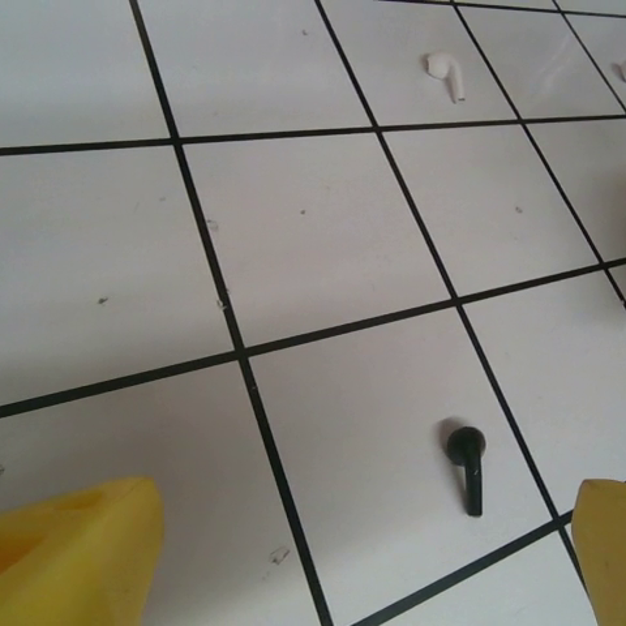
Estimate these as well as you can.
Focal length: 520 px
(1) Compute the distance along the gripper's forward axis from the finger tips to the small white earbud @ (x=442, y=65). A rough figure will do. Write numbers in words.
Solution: twenty-seven centimetres
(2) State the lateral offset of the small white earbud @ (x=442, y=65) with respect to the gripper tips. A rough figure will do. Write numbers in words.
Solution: five centimetres right
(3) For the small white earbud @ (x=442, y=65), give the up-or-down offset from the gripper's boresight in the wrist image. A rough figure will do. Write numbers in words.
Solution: seven centimetres up
